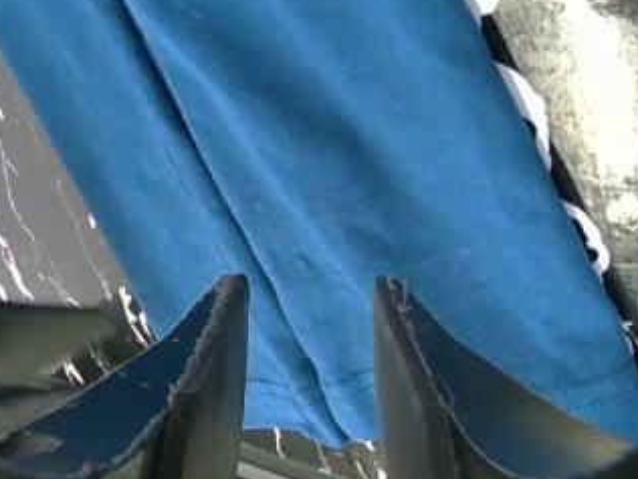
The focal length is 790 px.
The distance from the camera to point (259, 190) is 267 millimeters.
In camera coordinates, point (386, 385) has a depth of 123 millimeters.
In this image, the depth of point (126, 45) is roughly 268 millimeters.
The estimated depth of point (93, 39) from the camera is 281 millimeters.
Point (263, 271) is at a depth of 293 millimeters.
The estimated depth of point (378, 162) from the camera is 229 millimeters.
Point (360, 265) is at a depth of 248 millimeters.
